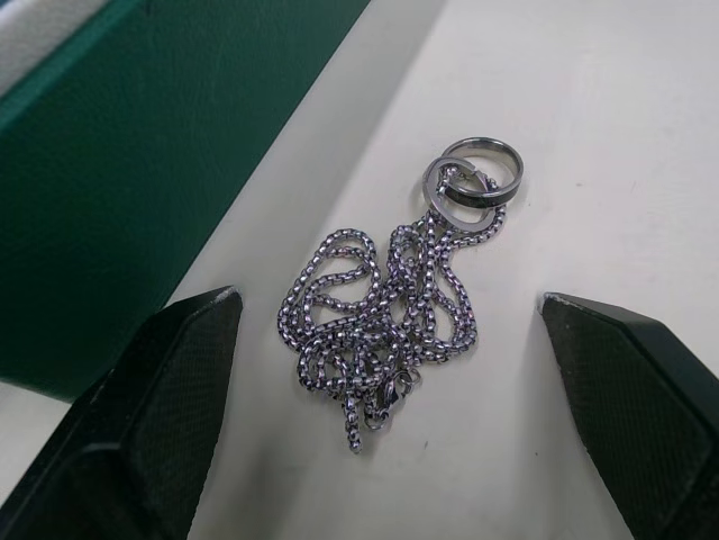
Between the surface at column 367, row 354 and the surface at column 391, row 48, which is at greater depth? surface at column 391, row 48
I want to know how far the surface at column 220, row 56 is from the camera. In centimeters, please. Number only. 8.8
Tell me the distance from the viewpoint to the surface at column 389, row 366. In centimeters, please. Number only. 9.5
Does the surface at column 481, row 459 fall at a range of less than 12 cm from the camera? Yes
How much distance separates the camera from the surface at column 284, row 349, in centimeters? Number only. 10.1
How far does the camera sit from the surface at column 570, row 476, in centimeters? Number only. 8.7
